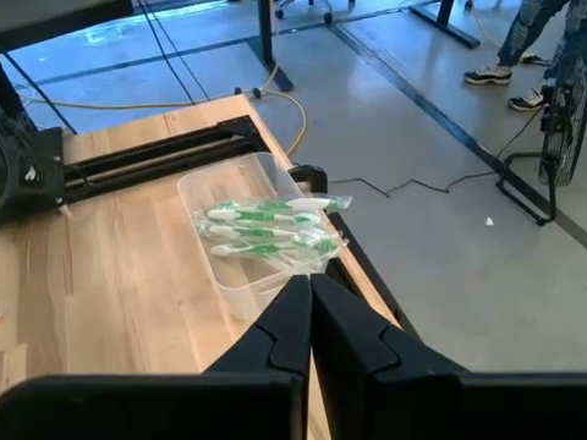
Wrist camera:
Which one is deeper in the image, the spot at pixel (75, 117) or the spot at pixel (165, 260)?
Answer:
the spot at pixel (75, 117)
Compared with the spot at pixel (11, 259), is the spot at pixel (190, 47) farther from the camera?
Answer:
yes
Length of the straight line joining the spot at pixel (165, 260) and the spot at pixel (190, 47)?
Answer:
roughly 9.3 feet
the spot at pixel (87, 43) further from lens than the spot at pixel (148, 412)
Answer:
yes
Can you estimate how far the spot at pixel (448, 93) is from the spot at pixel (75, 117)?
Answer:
roughly 7.5 feet
